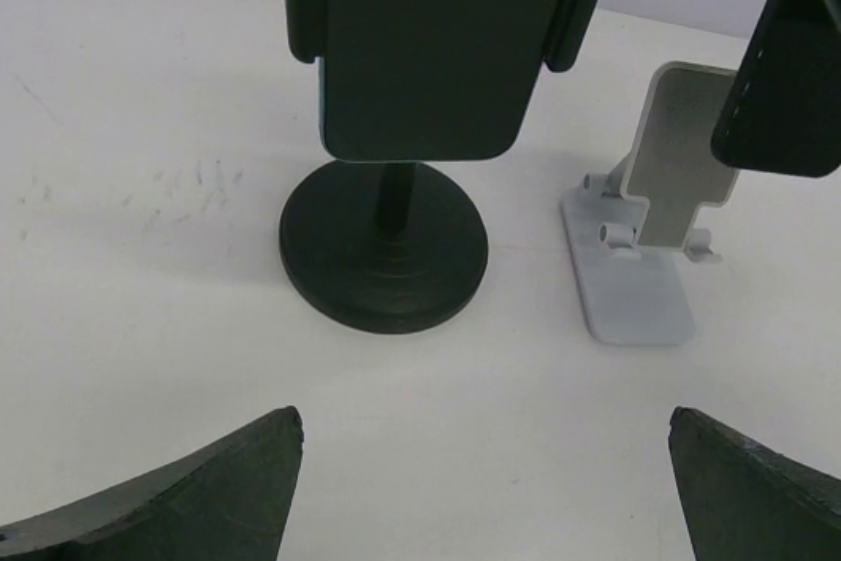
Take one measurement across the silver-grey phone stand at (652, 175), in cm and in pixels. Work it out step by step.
Real size ≈ 14.6 cm
Endpoints: (614, 344), (678, 62)
Apparent size = √((678 - 614)² + (344 - 62)²) = 289 px
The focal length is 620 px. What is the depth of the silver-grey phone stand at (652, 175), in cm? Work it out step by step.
Depth = focal length × real size / apparent size = 620 × 14.6 / 289 = 31.3 cm
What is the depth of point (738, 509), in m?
0.11
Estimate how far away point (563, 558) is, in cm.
28.6
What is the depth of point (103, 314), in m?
0.28
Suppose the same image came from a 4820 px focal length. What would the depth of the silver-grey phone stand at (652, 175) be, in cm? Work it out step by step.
Depth = focal length × real size / apparent size = 4820 × 14.6 / 289 = 243.5 cm
